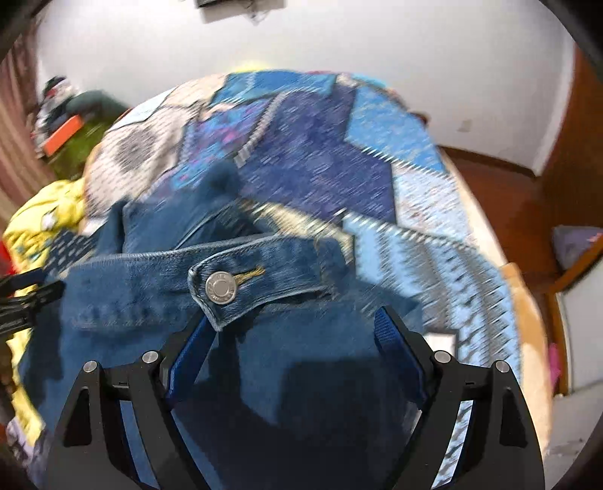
(1) I'd like the distance from the camera to the spot at pixel (349, 244). Roughly is fine.
Solution: 21 cm.
(2) I'd like the distance from the camera to the spot at pixel (256, 299). Roughly is fine.
Solution: 12 cm.
(3) I'd like the distance from the camera to the spot at pixel (444, 134). Roughly is fine.
Solution: 110 cm.
(4) I'd like the distance from the camera to the spot at pixel (358, 270). Roughly is fine.
Solution: 19 cm.
(5) I'd like the distance from the camera to the spot at pixel (206, 162). Roughly is fine.
Solution: 31 cm.
(6) I'd like the distance from the camera to the spot at pixel (156, 89). Roughly is fine.
Solution: 99 cm.
